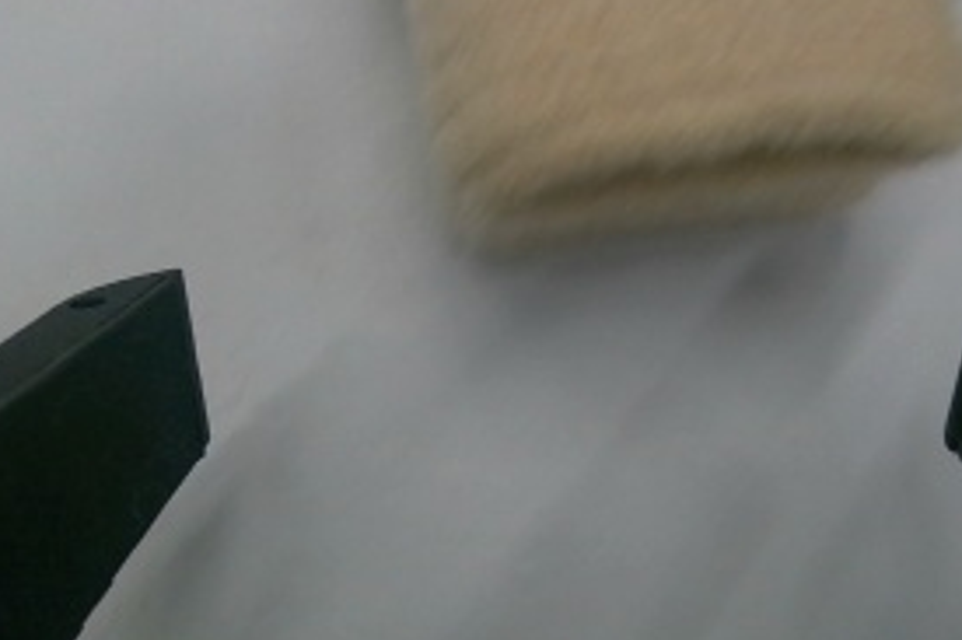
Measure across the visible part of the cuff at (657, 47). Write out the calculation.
Physical size ≈ 7.7 cm
Opposite edges: (423, 77), (950, 10)
Size in the image = √((950 − 423)² + (77 − 10)²) = 531 px
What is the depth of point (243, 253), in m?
0.125
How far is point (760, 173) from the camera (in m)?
0.106
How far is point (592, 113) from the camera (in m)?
0.094
